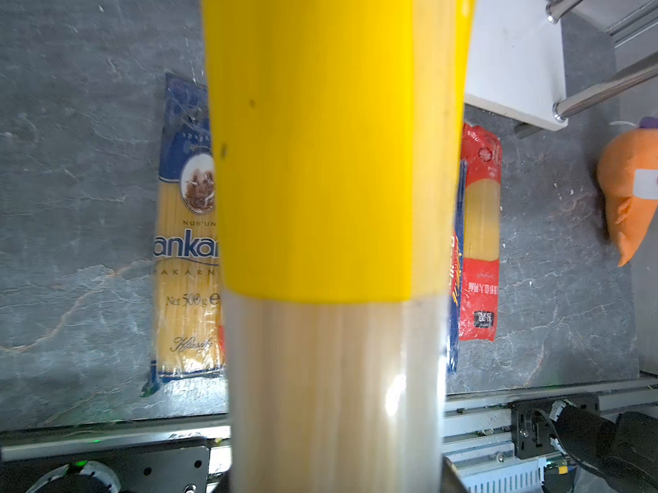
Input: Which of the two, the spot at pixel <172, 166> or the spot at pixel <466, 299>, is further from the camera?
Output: The spot at pixel <466, 299>.
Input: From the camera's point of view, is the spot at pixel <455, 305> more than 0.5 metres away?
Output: No.
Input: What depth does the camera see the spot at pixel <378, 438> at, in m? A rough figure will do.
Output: 0.05 metres.
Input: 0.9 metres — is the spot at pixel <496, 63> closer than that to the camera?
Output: Yes.
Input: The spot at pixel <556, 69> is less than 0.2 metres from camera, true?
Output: No.
